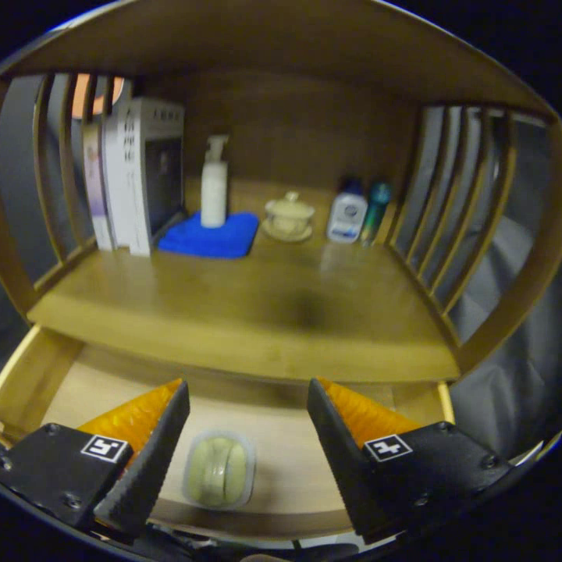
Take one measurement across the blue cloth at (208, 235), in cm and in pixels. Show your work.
Actual size ≈ 14.3 cm
Edge pixels: (163, 235), (254, 235)
Apparent size = 254 - 163 = 91 px
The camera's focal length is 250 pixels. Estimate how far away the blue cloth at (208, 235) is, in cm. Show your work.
Distance from the camera = focal length × actual size / apparent size = 250 × 14.3 / 91 = 39.3 cm
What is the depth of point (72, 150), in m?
0.239
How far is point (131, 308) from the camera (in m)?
0.256
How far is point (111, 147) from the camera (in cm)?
24.4
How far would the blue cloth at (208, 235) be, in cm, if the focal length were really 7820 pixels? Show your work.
Distance from the camera = focal length × actual size / apparent size = 7820 × 14.3 / 91 = 1228.9 cm
